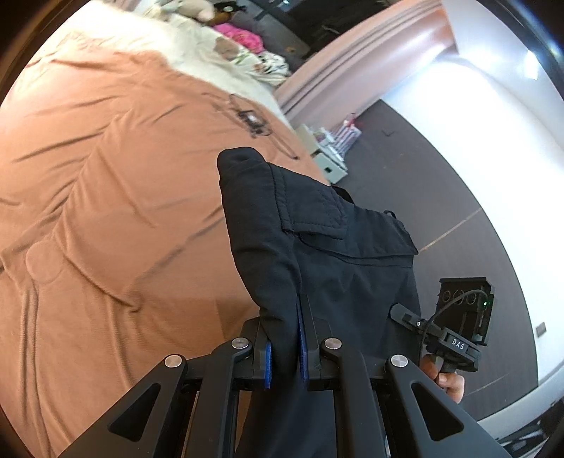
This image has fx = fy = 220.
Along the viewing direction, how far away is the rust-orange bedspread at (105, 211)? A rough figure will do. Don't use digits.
nineteen centimetres
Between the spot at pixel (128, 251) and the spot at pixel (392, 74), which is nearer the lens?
the spot at pixel (128, 251)
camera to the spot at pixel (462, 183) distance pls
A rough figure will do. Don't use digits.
one hundred three centimetres
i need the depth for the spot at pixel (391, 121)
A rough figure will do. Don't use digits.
one hundred forty centimetres
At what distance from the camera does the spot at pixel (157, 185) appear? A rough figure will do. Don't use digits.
twenty-seven centimetres
